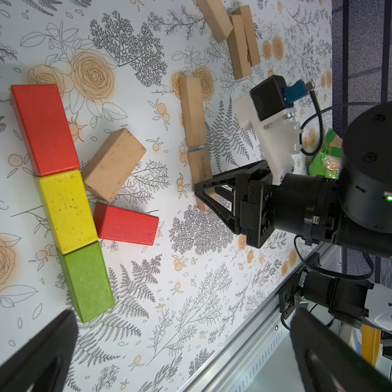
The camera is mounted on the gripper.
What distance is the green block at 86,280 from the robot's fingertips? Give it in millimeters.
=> 122 millimetres.
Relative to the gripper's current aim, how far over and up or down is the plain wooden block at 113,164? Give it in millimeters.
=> 59 millimetres left, 23 millimetres up.
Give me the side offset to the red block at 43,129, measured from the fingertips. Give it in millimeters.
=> 99 millimetres left.
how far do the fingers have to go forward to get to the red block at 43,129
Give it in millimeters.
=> 101 millimetres.
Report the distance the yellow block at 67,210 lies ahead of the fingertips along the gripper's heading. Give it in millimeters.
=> 87 millimetres.
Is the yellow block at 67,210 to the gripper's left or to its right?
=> Left.
